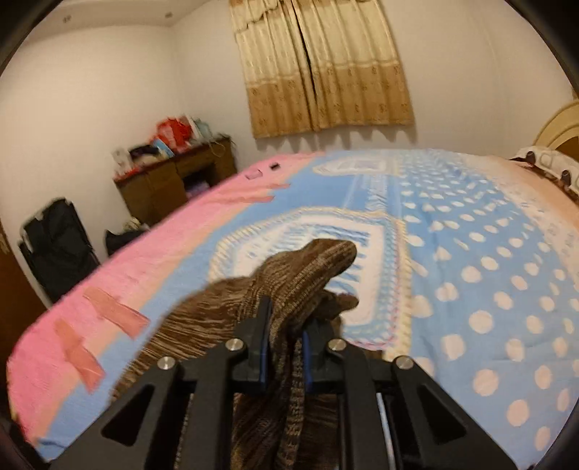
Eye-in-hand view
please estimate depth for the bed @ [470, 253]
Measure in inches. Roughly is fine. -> The depth is 10 inches.
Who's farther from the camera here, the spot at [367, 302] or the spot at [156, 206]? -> Farther: the spot at [156, 206]
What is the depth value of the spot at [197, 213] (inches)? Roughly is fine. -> The camera is 25 inches from the spot at [197, 213].
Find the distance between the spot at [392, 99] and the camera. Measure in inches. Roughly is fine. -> Around 53 inches.
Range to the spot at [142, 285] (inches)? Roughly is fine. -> 14 inches, roughly.
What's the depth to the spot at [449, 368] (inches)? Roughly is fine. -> 5 inches from the camera.
